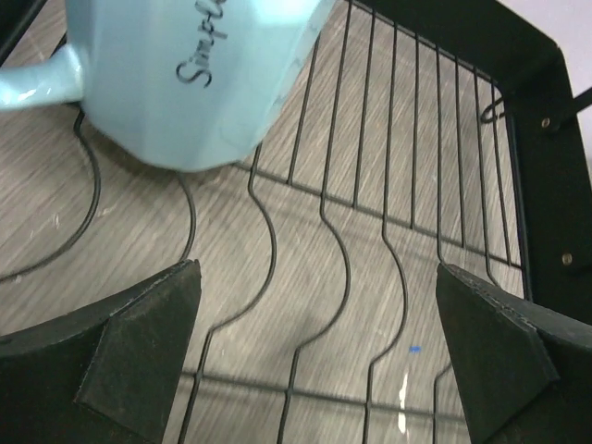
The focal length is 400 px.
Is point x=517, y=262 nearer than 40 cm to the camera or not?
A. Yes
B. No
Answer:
A
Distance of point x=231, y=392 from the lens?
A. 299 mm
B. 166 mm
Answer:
B
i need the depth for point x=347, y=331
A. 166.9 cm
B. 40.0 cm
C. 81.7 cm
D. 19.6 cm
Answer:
D
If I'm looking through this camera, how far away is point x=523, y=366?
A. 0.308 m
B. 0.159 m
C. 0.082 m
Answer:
C
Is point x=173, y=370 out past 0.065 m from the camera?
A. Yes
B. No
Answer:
A
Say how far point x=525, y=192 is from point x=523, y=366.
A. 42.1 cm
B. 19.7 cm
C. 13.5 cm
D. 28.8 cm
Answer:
B
